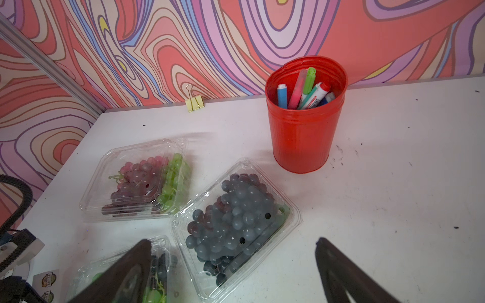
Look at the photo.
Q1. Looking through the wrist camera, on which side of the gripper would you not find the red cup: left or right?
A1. Left.

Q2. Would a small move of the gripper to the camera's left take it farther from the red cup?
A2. Yes.

